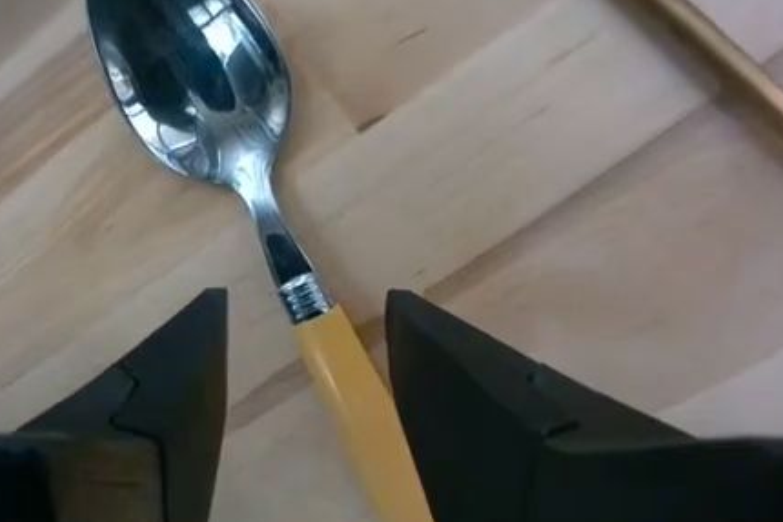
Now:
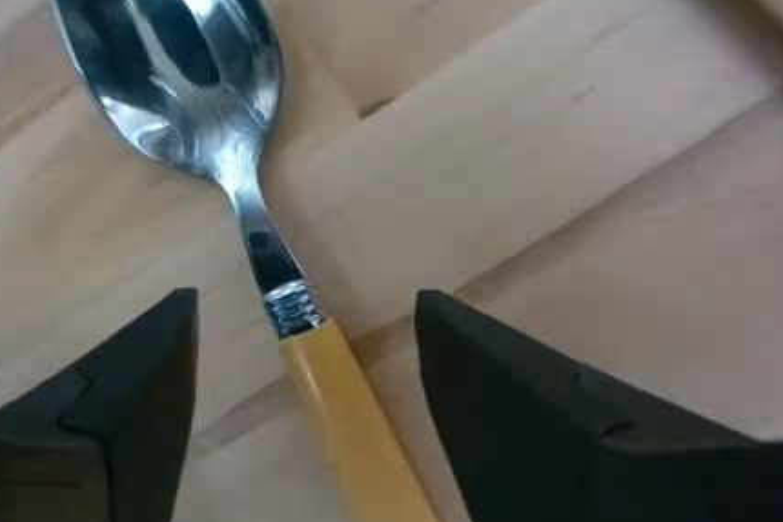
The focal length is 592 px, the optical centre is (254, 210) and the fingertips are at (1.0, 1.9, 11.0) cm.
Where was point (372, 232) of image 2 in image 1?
[370, 229]
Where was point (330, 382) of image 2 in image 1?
[338, 364]
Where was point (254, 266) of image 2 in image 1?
[269, 262]
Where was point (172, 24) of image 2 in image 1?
[195, 56]
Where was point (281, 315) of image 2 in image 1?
[294, 303]
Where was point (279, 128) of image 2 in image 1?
[288, 141]
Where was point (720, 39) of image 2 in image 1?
[657, 58]
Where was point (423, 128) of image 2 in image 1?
[411, 139]
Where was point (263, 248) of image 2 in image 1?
[277, 247]
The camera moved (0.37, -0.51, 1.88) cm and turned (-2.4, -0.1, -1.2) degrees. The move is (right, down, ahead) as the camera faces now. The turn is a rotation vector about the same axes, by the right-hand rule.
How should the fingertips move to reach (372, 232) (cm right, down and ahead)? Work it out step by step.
In image 1: (370, 229)
Lens distortion: small
Corrected for the turn = (370, 229) rotated by (2.4, 0.1, 1.2) degrees = (371, 207)
Disparity in y = 207 - 232 = -25 px
Pixels from centre = 207 - 210 = -3 px
Depth = (focal length * move down - pixels from centre * move ahead) / disparity = (592 * (-0.51) - (-3) * 1.88) / (-25) = (-301.92 - (-5.64)) / (-25) = -296.28 / (-25) = 11.9 cm
Right of the camera = (x - centre x) * depth / focal length = (372 - 254) * 11.9 / 592 = 2.4 cm
Down from the camera = (y - centre y) * depth / focal length = (232 - 210) * 11.9 / 592 = 0.4 cm
Offset = (right, down, depth) - fingertips = (2.4, 0.4, 11.9) - (1.0, 1.9, 11.0) = (1.4, -1.5, 0.9) cm
If I closed now, would that point be between the fingertips? maybe
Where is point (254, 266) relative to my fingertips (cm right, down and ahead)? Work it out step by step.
In image 1: (269, 262)
Lens distortion: small
Corrected for the turn = (269, 262) rotated by (2.4, 0.1, 1.2) degrees = (269, 237)
Disparity in y = 237 - 266 = -29 px
Pixels from centre = 237 - 210 = 27 px
Depth = (focal length * move down - pixels from centre * move ahead) / disparity = (592 * (-0.51) - 27 * 1.88) / (-29) = (-301.92 - 50.76) / (-29) = -352.68 / (-29) = 12.2 cm
Right of the camera = (x - centre x) * depth / focal length = (254 - 254) * 12.2 / 592 = 0.0 cm
Down from the camera = (y - centre y) * depth / focal length = (266 - 210) * 12.2 / 592 = 1.2 cm
Offset = (right, down, depth) - fingertips = (0.0, 1.2, 12.2) - (1.0, 1.9, 11.0) = (-1.0, -0.7, 1.2) cm
If I closed now, would that point be between the fingertips? maybe
